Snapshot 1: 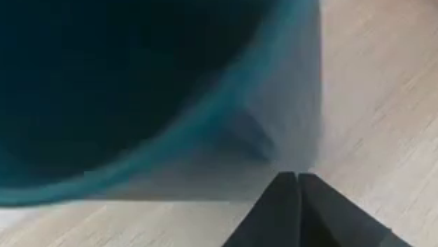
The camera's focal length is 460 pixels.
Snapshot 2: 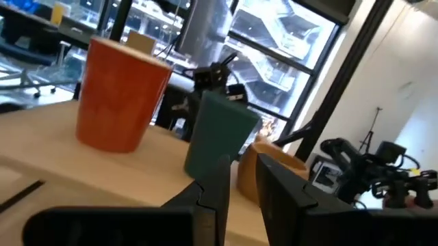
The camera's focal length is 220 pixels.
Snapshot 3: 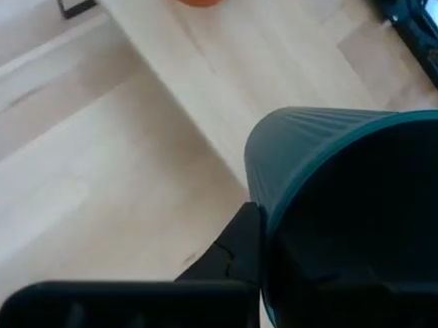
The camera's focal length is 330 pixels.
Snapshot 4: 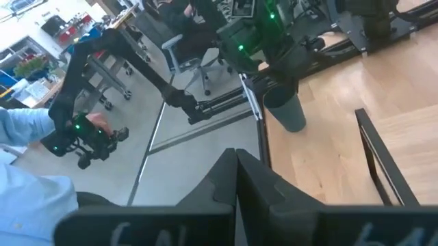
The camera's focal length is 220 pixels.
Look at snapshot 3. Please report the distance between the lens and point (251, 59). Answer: 33.7 centimeters
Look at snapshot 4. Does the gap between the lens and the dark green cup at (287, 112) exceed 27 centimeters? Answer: yes
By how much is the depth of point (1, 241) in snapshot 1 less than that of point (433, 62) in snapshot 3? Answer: 41.9 centimeters
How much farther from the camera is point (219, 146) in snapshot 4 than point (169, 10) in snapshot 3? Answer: 171.3 centimeters
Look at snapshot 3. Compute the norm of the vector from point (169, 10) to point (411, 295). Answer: 33.6 centimeters
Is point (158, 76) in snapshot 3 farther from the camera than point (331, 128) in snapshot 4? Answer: no
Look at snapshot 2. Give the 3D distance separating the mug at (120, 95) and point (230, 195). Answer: 17.8 centimeters
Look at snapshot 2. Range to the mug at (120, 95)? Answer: 24.1 centimeters
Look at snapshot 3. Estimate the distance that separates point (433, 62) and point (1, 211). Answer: 72.5 centimeters
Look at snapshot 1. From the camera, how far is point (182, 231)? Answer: 16.2 centimeters
